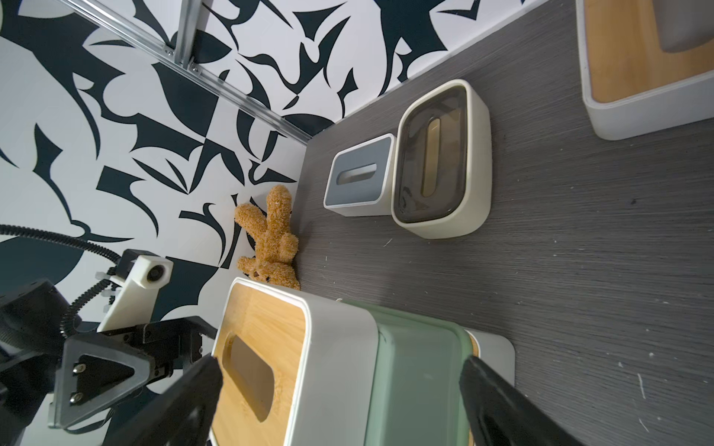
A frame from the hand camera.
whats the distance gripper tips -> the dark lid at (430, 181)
11.4 inches

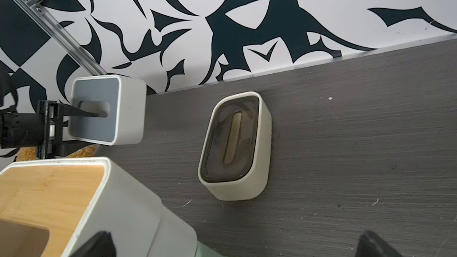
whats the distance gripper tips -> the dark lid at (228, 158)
14.5 inches

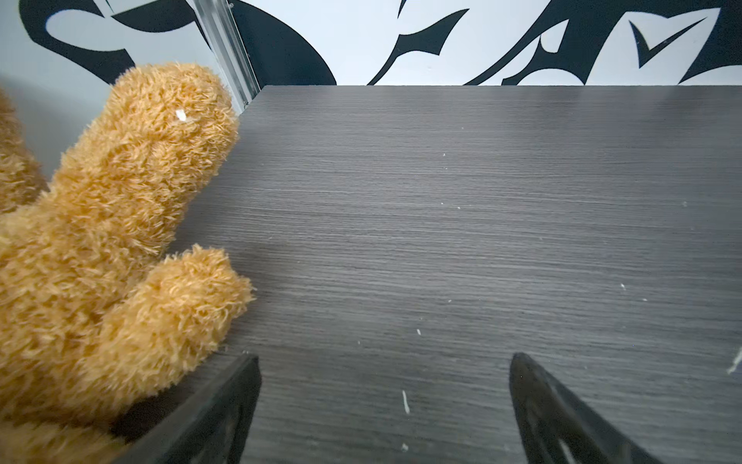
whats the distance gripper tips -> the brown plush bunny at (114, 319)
4.7 inches

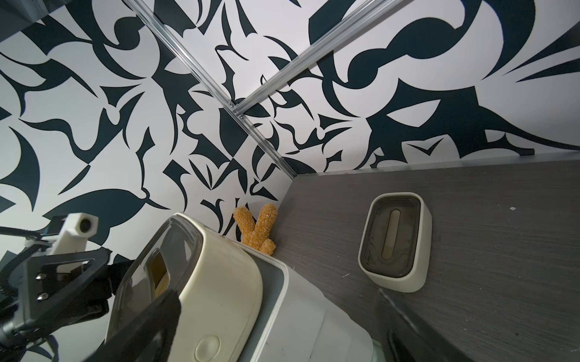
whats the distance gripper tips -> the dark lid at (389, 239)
17.1 inches

